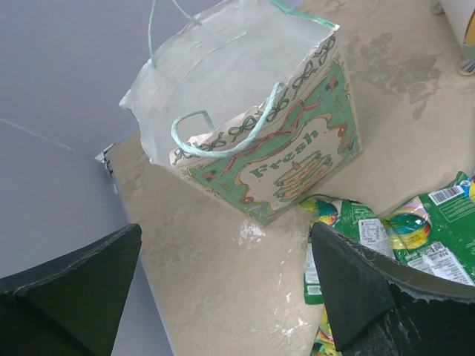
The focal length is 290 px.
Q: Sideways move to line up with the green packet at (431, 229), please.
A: 255 millimeters right
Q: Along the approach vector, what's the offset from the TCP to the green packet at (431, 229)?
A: 118 millimeters
